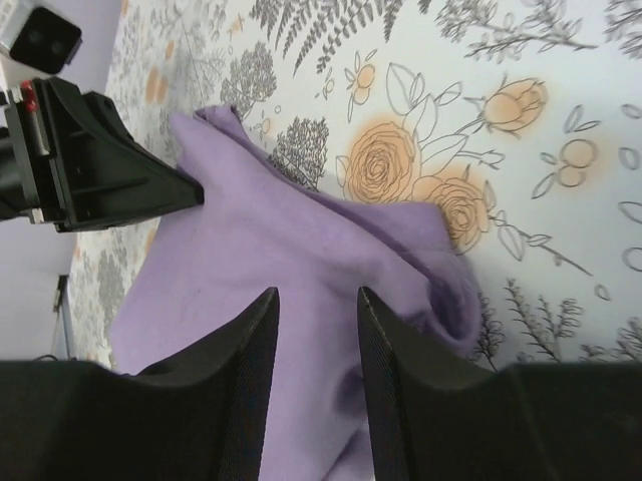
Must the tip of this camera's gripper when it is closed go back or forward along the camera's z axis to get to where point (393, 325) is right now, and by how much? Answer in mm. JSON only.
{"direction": "back", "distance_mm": 46}

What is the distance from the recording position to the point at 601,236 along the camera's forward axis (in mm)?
103

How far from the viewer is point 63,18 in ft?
0.890

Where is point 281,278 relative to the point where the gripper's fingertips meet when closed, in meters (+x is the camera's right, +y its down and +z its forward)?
(-0.018, -0.003, 0.045)

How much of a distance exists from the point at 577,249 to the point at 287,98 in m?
0.167

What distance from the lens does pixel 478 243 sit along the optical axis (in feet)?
0.425

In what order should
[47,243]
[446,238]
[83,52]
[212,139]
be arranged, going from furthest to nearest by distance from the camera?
[47,243]
[83,52]
[212,139]
[446,238]

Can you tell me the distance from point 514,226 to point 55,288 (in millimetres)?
899

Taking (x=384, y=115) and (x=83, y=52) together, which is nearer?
(x=384, y=115)

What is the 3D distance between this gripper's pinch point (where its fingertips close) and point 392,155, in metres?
0.064

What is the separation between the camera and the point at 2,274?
2.349ft

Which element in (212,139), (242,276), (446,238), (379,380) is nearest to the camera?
(379,380)

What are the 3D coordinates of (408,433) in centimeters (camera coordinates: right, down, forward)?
(1.4, 3.0, 6.2)

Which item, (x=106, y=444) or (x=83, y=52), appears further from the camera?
(x=83, y=52)

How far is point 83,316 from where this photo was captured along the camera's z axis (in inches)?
24.05

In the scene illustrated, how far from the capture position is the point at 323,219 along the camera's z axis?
0.172 metres

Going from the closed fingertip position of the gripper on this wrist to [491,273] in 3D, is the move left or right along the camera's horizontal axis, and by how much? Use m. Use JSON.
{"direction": "right", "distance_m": 0.056}

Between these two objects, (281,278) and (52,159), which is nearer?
(281,278)

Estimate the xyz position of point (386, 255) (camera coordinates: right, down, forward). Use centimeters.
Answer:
(2.4, 0.4, 14.6)

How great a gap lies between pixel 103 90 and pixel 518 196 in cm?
70.6

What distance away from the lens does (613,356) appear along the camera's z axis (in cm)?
10.0

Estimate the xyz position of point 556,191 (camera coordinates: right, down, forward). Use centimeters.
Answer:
(6.8, -1.5, 11.3)

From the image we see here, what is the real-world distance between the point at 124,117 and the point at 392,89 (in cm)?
45.1

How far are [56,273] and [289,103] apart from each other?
0.757 meters

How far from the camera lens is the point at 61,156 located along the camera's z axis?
250 mm

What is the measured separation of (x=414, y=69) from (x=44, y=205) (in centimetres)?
24.2

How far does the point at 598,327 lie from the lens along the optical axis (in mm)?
103
